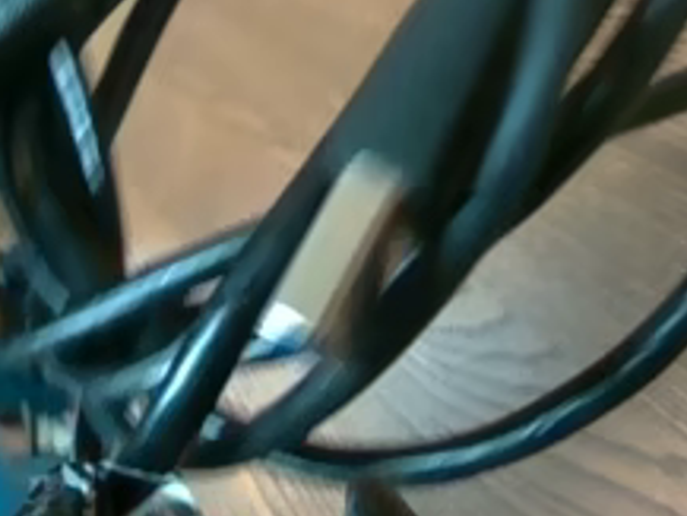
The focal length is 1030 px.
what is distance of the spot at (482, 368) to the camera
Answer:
About 454 mm
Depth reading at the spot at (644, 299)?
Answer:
About 378 mm
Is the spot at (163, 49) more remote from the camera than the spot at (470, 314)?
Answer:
Yes
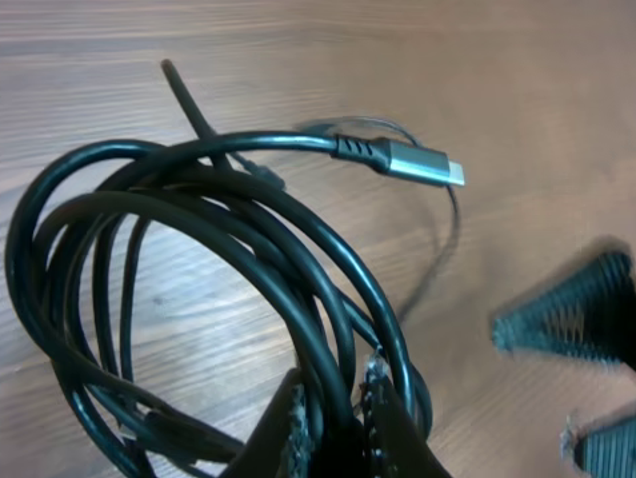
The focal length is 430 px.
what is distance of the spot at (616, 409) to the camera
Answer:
About 486 mm
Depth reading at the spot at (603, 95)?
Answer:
About 597 mm
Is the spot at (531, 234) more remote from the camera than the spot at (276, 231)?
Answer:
Yes
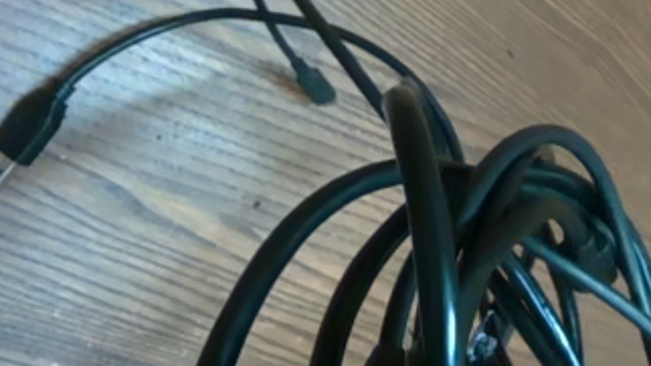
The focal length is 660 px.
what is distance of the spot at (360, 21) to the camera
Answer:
About 359 mm
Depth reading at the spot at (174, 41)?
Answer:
About 314 mm
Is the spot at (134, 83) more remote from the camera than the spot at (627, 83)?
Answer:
No
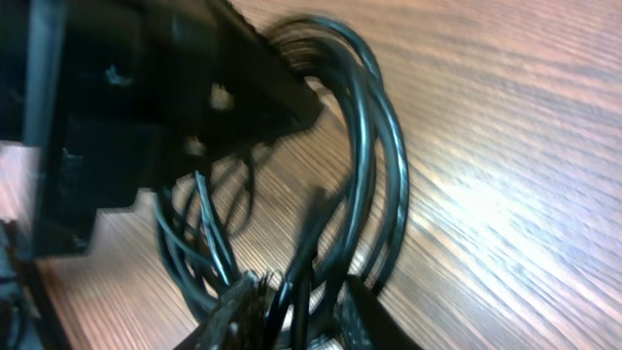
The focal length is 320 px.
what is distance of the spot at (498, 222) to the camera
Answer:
About 214 mm
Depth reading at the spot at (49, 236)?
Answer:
About 68 mm
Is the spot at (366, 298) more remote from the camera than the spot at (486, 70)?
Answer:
No
